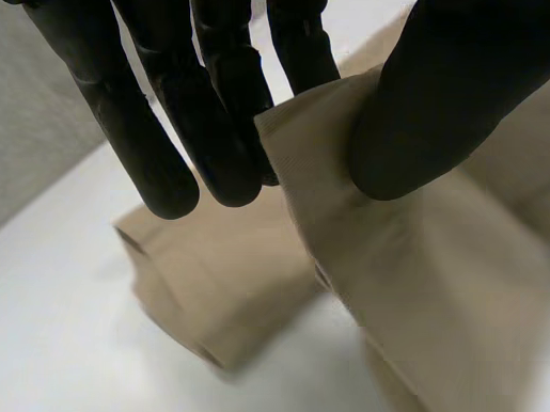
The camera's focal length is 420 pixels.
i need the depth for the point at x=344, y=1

Somewhere near 828 millimetres.

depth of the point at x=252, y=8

It's roughly 933 millimetres from the lens.

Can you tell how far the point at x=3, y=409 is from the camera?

It's about 429 millimetres away.

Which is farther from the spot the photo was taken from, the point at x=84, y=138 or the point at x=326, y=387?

The point at x=84, y=138.

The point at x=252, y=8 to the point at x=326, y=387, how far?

It comes to 853 millimetres.

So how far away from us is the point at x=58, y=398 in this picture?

About 419 millimetres.

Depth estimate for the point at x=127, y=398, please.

It's about 399 millimetres away.

